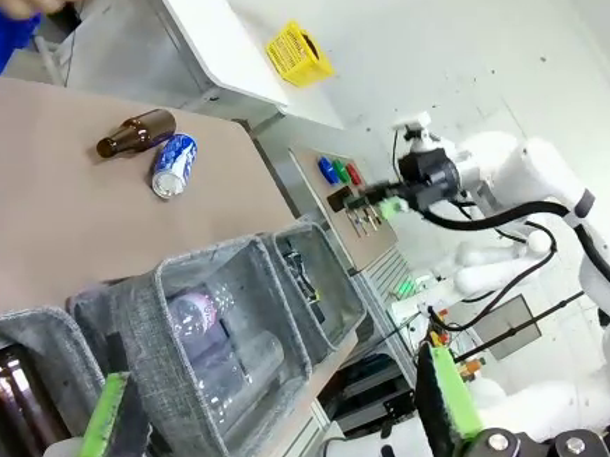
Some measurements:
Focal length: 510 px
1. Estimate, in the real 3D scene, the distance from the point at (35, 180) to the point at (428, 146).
About 58.3 cm, straight-line.
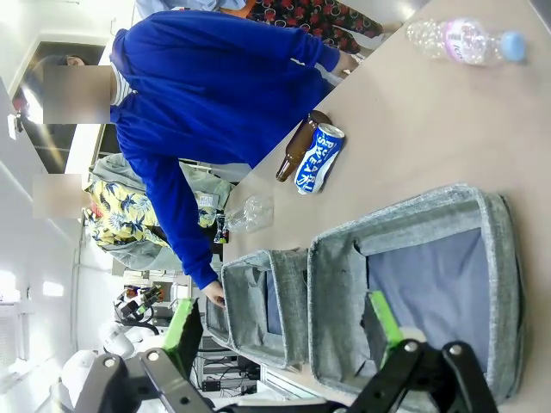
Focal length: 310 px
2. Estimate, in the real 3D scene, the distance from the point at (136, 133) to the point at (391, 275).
About 71.0 cm, straight-line.
